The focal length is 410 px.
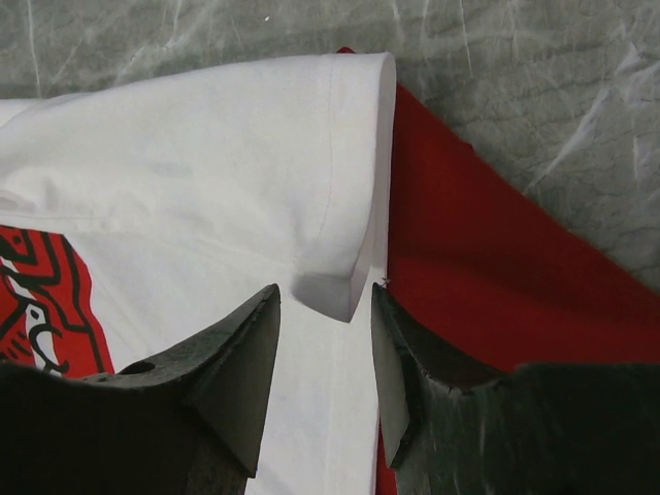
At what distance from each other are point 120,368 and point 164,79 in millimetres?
220

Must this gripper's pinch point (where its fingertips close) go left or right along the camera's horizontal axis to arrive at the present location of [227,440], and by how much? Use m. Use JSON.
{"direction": "left", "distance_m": 0.017}

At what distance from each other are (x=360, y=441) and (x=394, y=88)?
17.1 cm

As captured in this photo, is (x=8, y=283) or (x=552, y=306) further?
(x=8, y=283)

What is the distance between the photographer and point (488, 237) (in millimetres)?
168

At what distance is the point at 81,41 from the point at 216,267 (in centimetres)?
14.4

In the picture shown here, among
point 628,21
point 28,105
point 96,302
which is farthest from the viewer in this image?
point 96,302

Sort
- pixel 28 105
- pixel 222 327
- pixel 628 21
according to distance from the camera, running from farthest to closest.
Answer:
pixel 28 105, pixel 628 21, pixel 222 327

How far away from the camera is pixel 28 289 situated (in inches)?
11.68

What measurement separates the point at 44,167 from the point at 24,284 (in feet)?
0.386

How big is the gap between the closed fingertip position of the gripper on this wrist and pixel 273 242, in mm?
39

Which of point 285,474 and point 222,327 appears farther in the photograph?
point 285,474

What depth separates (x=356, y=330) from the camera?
189 millimetres

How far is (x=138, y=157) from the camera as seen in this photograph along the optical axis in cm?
20.1

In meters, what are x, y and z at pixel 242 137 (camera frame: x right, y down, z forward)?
(-0.040, -0.046, 0.171)

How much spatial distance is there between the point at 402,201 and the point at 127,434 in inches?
5.51

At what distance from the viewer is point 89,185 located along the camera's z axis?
228 millimetres

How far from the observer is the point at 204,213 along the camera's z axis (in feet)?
0.641

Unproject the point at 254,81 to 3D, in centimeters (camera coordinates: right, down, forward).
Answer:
(-3.3, -6.5, 16.0)

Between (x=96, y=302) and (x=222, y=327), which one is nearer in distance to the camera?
(x=222, y=327)

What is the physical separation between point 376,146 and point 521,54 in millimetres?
71

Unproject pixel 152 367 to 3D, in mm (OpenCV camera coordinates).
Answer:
(-35, 23, 75)

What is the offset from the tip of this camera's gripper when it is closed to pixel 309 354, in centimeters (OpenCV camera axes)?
(-0.9, 3.6, 5.6)

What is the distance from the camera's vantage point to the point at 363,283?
0.156 m

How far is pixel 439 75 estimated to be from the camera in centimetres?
16.9

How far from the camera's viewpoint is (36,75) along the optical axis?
23.6 cm

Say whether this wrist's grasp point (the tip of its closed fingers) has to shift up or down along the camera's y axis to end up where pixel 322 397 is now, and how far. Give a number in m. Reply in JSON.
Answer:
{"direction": "down", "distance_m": 0.061}
